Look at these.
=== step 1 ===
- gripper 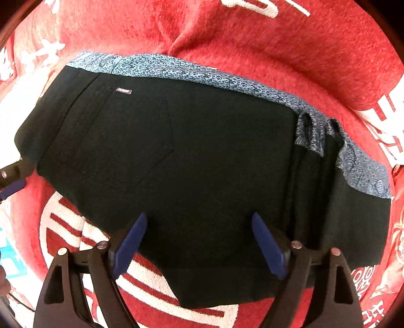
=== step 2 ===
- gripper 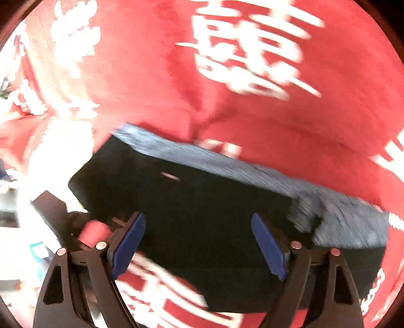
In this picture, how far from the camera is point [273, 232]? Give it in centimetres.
8.3 centimetres
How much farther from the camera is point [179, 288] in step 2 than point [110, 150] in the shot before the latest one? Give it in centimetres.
5.8 centimetres
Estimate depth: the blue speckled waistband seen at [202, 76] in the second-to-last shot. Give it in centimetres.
14.4 centimetres
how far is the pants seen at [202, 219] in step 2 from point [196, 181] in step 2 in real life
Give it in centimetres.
5.8 centimetres
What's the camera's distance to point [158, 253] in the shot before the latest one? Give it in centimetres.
11.3 centimetres
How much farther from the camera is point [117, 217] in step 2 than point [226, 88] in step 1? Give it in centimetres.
6.7 centimetres
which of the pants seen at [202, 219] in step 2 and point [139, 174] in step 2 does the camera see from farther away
point [139, 174] in step 2
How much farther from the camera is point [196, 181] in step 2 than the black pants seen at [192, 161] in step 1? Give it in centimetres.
10.5 centimetres
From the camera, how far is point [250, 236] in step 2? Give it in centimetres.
19.6 centimetres
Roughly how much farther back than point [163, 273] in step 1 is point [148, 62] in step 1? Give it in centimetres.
3.8 centimetres
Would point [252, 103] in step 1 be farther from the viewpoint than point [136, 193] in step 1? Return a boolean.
true
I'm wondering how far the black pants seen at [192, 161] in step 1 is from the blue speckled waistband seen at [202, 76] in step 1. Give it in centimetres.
9.5 centimetres
